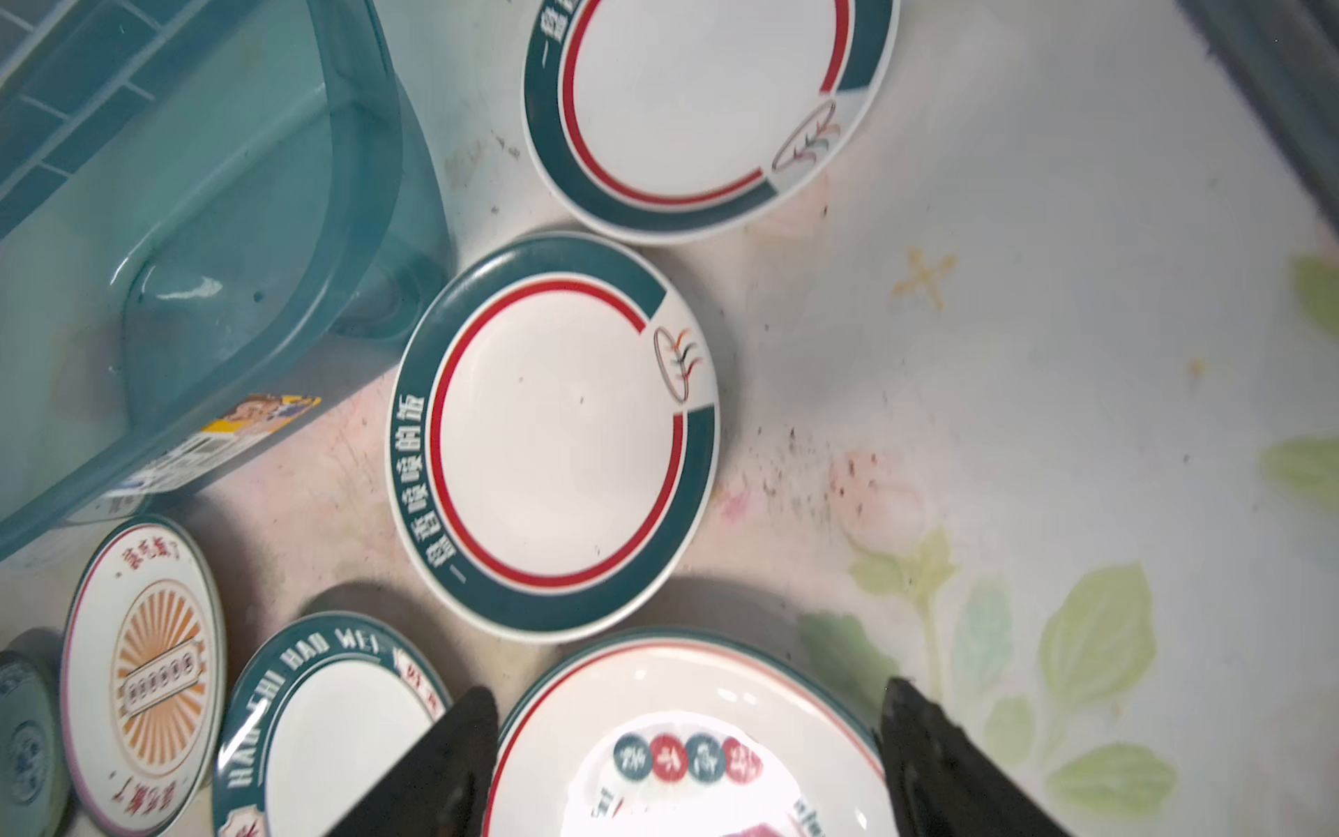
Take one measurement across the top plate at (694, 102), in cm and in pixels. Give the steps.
Real size: about 16.4 cm
Edge pixels: (525, 122), (858, 122)
Size in pixels = 858 - 525 = 333 px
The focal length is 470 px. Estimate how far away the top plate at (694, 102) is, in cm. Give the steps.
Distance = focal length * real size / size in pixels = 470 * 16.4 / 333 = 23.1 cm
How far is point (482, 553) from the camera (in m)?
0.243
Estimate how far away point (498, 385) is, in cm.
25.9
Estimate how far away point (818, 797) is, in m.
0.190
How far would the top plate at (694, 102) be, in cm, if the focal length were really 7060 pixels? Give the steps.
Distance = focal length * real size / size in pixels = 7060 * 16.4 / 333 = 347.7 cm
